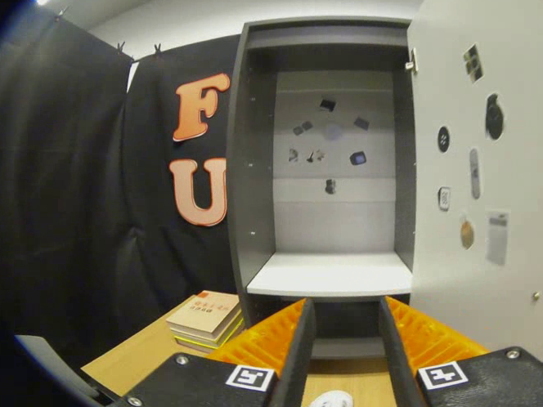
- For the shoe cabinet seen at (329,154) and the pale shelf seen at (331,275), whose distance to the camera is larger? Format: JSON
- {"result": "shoe cabinet"}
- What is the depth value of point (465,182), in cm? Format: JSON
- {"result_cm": 25.8}
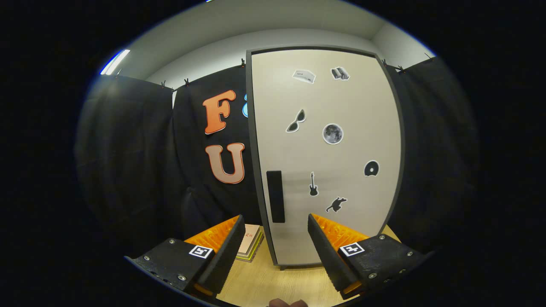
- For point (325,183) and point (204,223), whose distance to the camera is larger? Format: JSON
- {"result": "point (204,223)"}
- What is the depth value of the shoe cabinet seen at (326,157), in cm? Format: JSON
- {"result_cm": 28.8}
